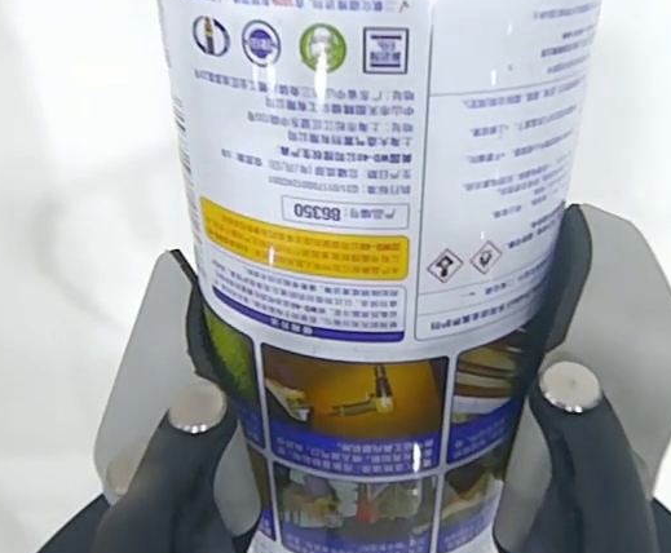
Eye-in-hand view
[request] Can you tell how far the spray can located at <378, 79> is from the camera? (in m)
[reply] 0.066 metres or so.
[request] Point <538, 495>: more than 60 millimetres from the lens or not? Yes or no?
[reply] yes
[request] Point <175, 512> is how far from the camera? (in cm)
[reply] Roughly 7.8 centimetres.
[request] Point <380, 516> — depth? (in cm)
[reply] Point <380, 516> sits about 10.3 centimetres away.
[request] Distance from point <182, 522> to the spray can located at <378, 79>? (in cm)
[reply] Estimated: 5.5 centimetres.
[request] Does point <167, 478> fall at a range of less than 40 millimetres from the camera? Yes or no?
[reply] no
